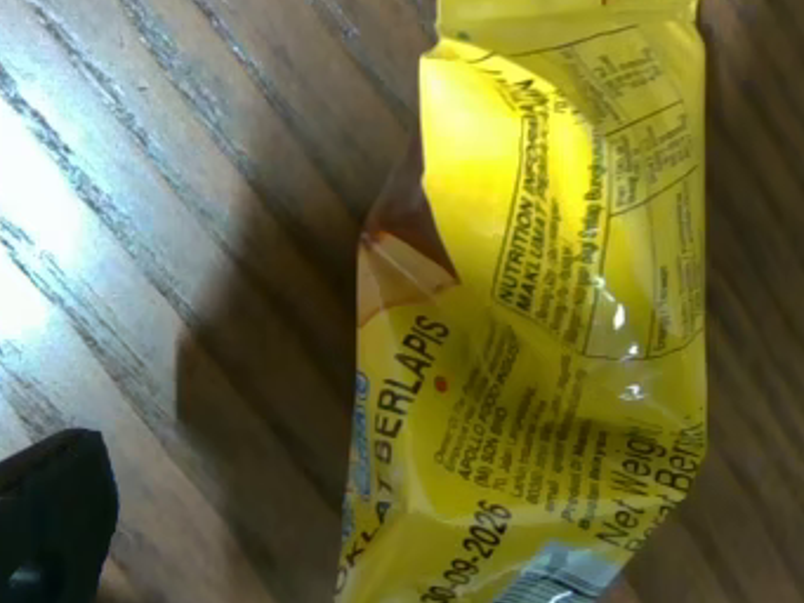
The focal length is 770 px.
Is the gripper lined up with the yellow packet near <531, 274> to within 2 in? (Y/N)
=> Y
